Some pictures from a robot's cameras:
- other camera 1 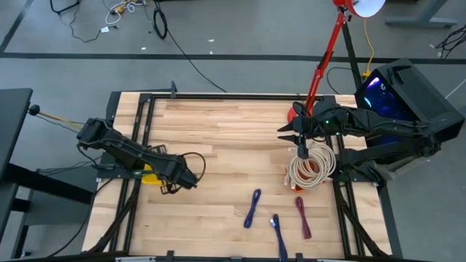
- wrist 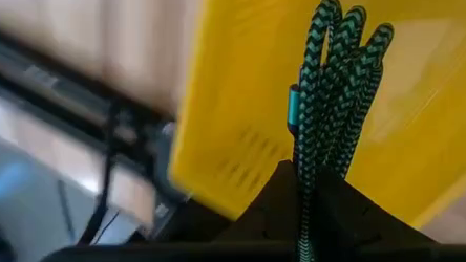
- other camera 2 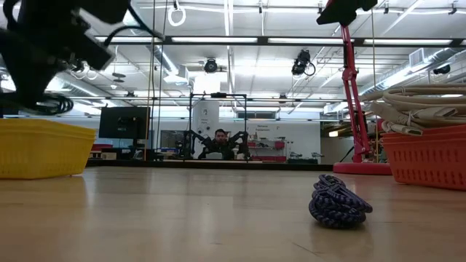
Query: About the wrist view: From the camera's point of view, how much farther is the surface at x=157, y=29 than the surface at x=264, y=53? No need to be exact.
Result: 42 mm
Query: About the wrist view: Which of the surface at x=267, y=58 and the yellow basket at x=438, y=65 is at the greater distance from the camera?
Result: The surface at x=267, y=58
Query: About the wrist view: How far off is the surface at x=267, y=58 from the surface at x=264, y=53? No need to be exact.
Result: 4 mm
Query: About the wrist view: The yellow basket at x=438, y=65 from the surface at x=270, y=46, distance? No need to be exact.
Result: 88 mm
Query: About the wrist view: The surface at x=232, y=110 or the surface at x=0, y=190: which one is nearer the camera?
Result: The surface at x=232, y=110
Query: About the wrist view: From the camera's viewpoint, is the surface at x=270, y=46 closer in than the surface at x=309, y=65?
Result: No
